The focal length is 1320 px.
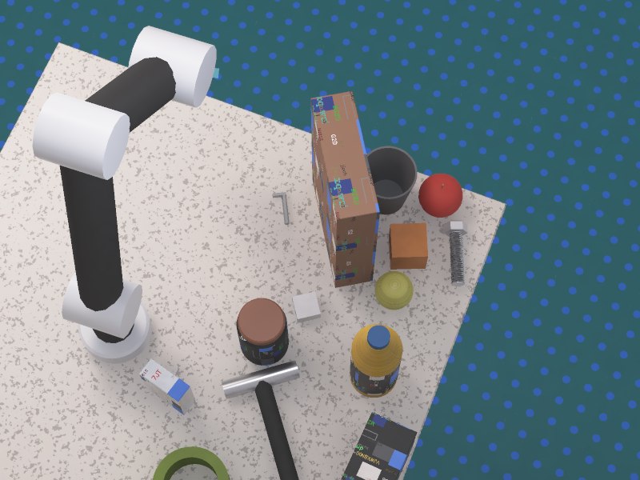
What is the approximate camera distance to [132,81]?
1533mm

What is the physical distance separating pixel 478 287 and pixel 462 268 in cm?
101.6

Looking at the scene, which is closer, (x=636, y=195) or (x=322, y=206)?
(x=322, y=206)

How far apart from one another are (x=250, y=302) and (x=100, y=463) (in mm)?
317

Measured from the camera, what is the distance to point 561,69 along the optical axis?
314.2 cm

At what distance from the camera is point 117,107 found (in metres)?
1.506

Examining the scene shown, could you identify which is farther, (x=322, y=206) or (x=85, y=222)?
(x=322, y=206)

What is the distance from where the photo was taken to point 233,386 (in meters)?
1.876

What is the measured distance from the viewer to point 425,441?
282.5 cm

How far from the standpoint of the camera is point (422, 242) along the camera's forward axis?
192.5cm

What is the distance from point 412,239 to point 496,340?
103.4 cm

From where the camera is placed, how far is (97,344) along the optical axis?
1889 mm

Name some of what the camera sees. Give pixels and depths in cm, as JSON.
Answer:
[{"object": "box", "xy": [344, 189], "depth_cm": 171.3}, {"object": "cup", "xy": [392, 177], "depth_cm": 200.3}]

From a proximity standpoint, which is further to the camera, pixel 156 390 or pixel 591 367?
pixel 591 367

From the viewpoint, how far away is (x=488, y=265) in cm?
296.6

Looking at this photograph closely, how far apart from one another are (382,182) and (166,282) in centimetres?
36.2

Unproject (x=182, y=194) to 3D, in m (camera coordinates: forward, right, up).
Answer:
(2.009, -0.210, 0.069)

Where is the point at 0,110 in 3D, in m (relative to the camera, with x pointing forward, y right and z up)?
(3.107, -0.754, 0.307)
